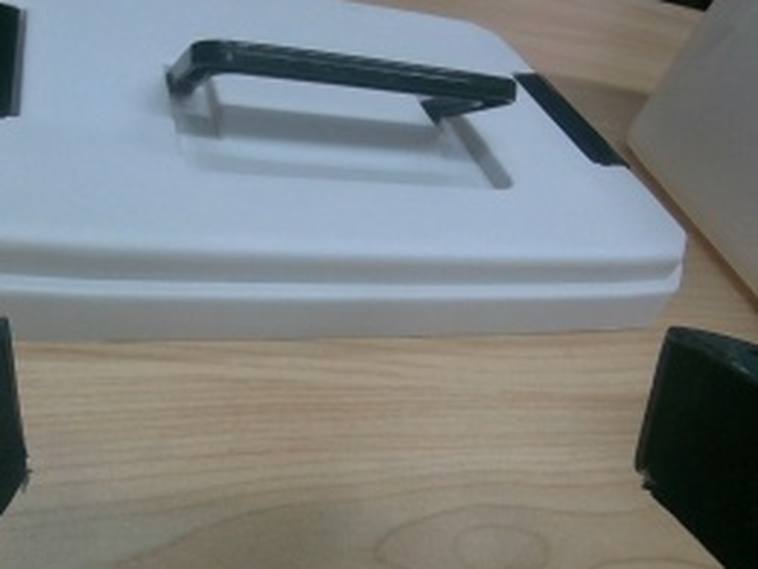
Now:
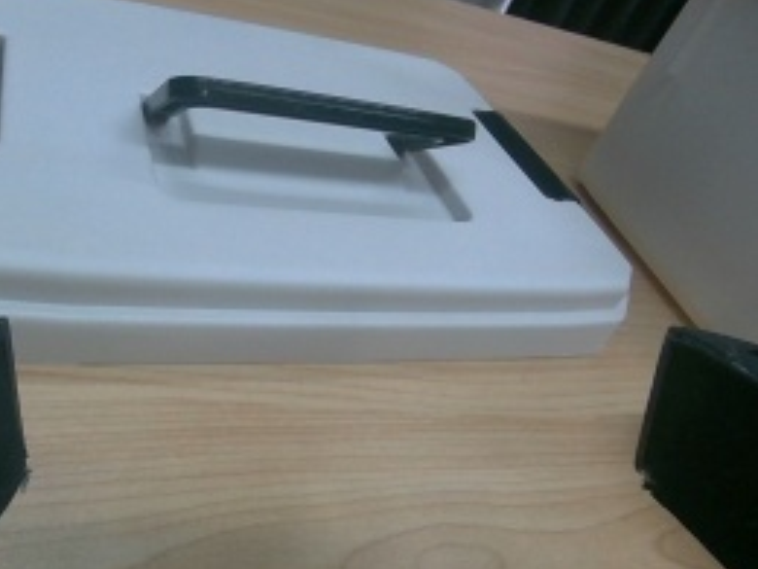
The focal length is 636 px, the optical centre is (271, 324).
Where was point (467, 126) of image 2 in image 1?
[507, 86]
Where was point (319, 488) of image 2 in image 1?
[351, 467]
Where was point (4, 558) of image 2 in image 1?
[28, 537]
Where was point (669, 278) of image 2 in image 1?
[726, 246]
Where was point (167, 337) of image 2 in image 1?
[193, 312]
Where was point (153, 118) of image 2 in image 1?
[177, 88]
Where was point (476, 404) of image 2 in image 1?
[518, 380]
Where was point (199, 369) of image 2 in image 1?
[227, 345]
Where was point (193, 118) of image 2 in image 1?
[219, 86]
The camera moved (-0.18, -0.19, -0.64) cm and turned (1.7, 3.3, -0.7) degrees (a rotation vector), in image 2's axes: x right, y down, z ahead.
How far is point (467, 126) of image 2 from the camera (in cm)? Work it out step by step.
Match in image 1: (507, 86)
Lens distortion: small
Without the rotation = (507, 86) rotated by (-1.7, -3.3, 0.7) degrees = (467, 114)
Parallax in y = 114 - 126 = -12 px
Pixels from centre = 114 - 324 = -210 px
Depth = (focal length * move down - pixels from centre * move ahead) / parallax = (636 * (-0.19) - (-210) * (-0.64)) / (-12) = (-120.84 - 134.4) / (-12) = -255.24 / (-12) = 21.3 cm
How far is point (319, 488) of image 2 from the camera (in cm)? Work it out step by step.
Match in image 1: (351, 467)
Lens distortion: small
Without the rotation = (351, 467) rotated by (-1.7, -3.3, 0.7) degrees = (313, 487)
Parallax in x = 313 - 319 = -6 px, too small to triangulate
Depth by eye: about 16.1 cm
